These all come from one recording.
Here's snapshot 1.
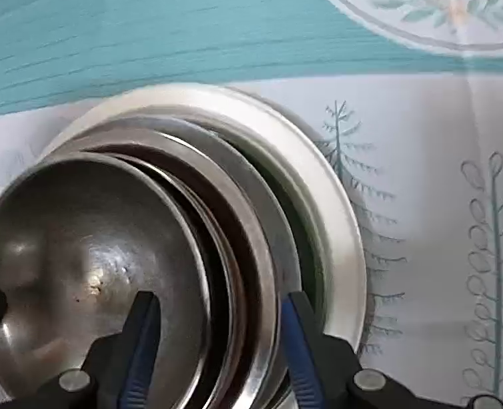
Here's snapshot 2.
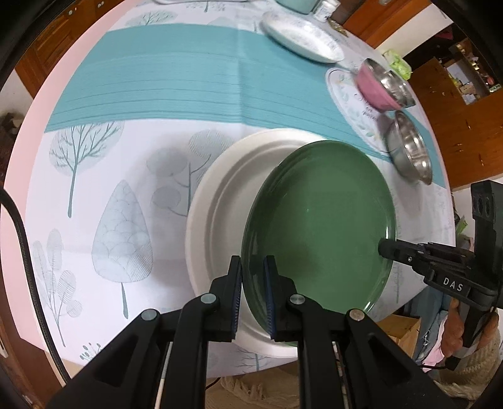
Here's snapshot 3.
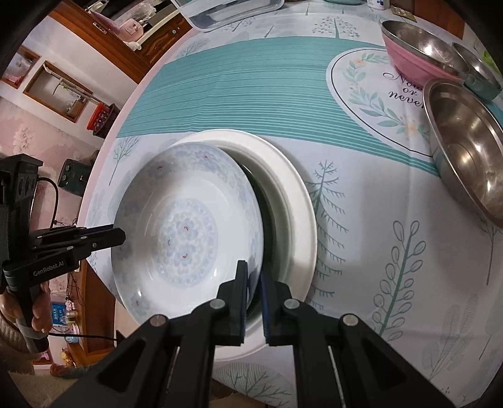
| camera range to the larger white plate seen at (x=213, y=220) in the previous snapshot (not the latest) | 14.5 centimetres |
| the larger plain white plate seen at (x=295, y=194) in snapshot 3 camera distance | 13.6 centimetres |
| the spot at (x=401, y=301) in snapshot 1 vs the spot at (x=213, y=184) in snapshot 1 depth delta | 5.0 centimetres |
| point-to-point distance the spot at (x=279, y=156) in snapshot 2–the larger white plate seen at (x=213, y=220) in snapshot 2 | 8.6 centimetres |
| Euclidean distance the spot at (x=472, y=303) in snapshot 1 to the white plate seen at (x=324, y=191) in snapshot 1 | 9.4 centimetres |
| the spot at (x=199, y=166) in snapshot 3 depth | 16.1 centimetres |
